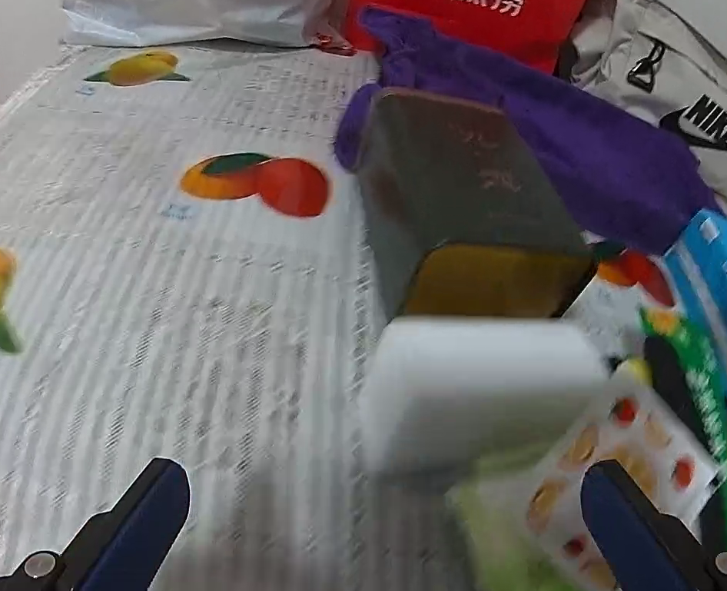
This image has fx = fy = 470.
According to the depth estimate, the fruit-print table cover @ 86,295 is 18cm from the camera.
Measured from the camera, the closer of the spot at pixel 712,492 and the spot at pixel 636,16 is the spot at pixel 712,492.
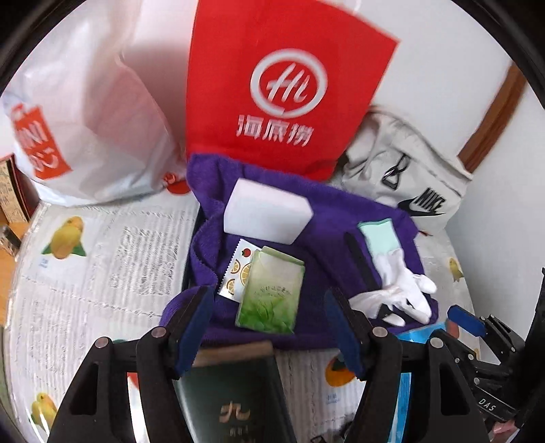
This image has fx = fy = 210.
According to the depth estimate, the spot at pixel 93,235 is 19cm from the camera.
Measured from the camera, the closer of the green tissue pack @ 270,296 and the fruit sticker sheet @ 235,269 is the green tissue pack.
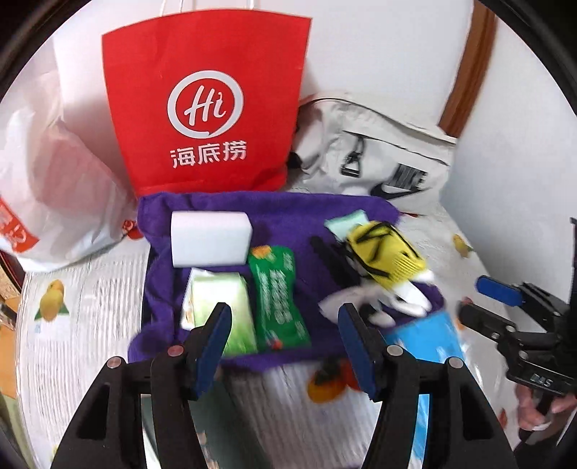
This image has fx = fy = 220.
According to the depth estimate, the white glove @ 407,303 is 23cm from the camera.
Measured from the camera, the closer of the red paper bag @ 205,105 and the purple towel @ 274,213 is the red paper bag.
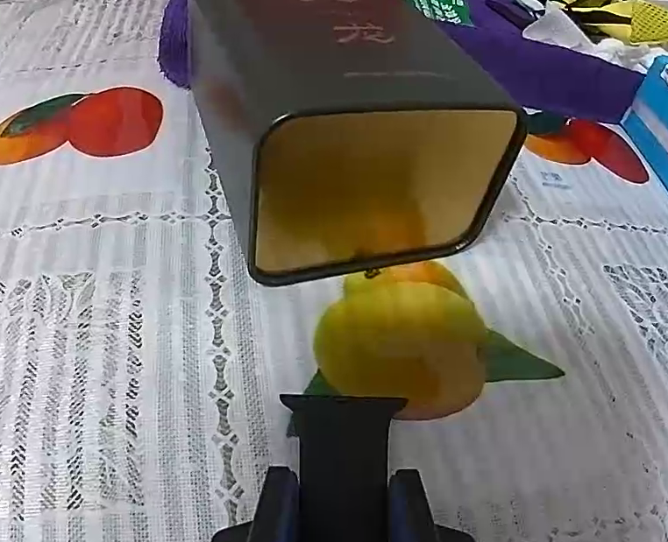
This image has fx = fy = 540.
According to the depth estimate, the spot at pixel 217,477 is 12cm from the camera.
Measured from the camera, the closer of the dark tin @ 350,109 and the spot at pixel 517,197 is the dark tin @ 350,109.
